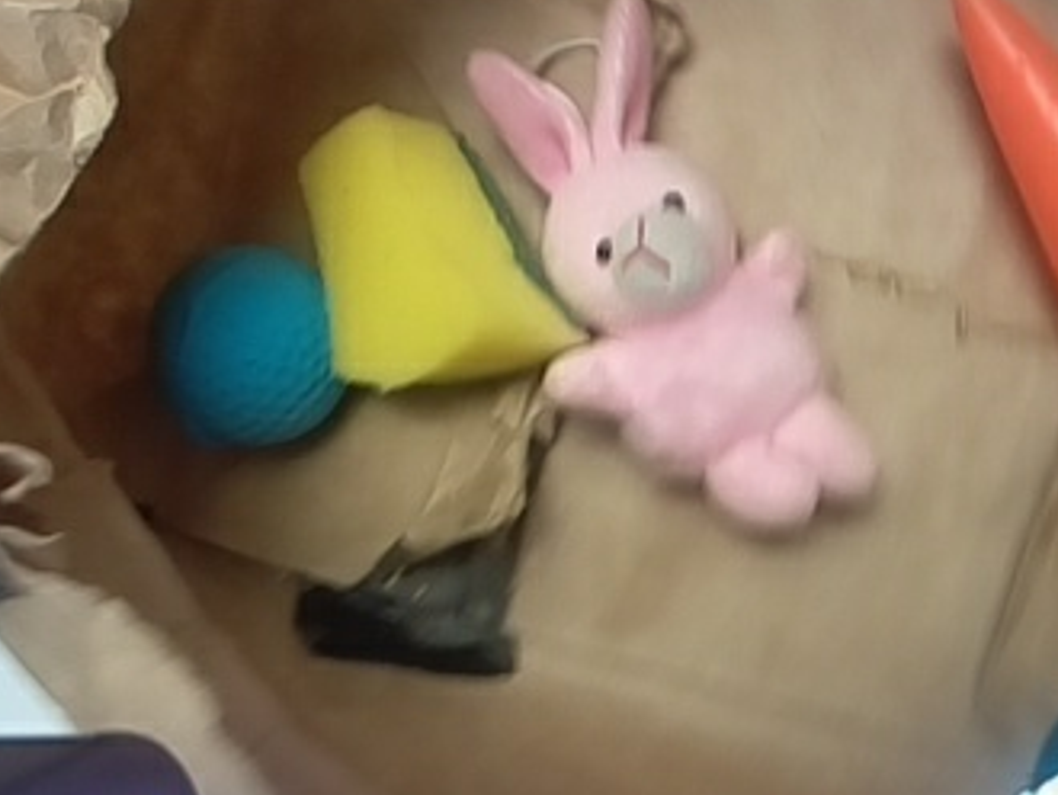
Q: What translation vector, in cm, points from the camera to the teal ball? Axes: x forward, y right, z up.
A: (20.7, -6.1, 1.6)
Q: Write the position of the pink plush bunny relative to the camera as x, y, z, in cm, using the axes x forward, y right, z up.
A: (19.5, 2.1, 2.3)
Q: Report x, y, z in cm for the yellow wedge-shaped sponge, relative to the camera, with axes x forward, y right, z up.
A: (19.7, -2.7, 3.5)
